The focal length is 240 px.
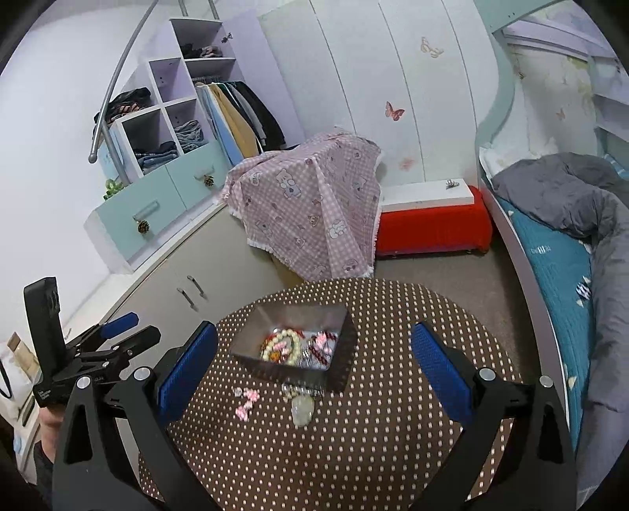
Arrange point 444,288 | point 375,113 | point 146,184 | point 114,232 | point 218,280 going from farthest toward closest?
point 375,113 > point 444,288 > point 218,280 > point 146,184 > point 114,232

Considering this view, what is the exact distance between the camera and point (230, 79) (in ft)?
4.208

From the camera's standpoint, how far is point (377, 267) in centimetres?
150.9

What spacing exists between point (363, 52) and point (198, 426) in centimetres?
172.0

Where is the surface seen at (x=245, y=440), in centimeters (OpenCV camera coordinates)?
(-8.6, 23.3, 23.5)

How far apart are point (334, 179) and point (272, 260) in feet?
1.946

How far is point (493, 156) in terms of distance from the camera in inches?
40.98

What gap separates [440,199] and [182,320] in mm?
1375

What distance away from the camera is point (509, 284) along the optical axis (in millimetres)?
990

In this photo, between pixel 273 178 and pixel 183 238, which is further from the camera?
pixel 273 178

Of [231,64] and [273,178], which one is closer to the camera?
[273,178]

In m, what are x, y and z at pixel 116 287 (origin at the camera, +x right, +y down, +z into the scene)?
(-0.751, 0.118, 0.699)

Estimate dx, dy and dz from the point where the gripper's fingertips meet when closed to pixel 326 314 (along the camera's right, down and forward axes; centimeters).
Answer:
(1.6, 4.0, 18.7)

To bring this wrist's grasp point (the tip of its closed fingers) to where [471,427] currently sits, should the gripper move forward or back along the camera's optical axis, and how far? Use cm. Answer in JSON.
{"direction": "back", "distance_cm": 8.8}

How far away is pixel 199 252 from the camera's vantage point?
0.915 m

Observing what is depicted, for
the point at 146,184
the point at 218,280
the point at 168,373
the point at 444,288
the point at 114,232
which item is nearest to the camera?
the point at 168,373

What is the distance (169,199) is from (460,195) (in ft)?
4.749

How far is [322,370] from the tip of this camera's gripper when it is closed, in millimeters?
129

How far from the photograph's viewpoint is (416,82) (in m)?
1.061

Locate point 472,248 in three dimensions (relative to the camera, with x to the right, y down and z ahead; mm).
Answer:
(946, -50, 1226)

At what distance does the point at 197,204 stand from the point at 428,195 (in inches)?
48.27

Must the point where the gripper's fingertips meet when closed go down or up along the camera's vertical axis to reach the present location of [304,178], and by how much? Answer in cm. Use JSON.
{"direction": "up", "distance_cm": 34.4}

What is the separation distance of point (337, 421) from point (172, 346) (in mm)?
776

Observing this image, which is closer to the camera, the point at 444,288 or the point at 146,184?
the point at 146,184

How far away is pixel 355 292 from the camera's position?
0.400 metres

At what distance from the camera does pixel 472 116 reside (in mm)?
1043

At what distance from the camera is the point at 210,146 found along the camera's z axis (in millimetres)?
1063
